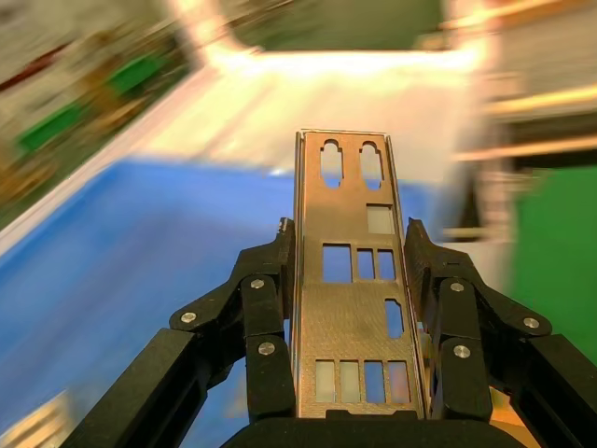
straight-line distance the surface at (22, 273) to the surface at (301, 99) - 418 mm.
the surface at (134, 77) depth from viewpoint - 3559 mm.
the surface at (457, 76) distance from viewpoint - 534 mm.
the surface at (301, 99) camera depth - 623 mm.
measured distance the surface at (177, 188) to the surface at (590, 44) - 1088 mm.
camera depth of the surface at (101, 68) - 3473 mm.
distance from camera to the surface at (177, 188) - 475 mm.
distant one of the surface at (590, 44), the surface at (22, 273) - The surface at (590, 44).
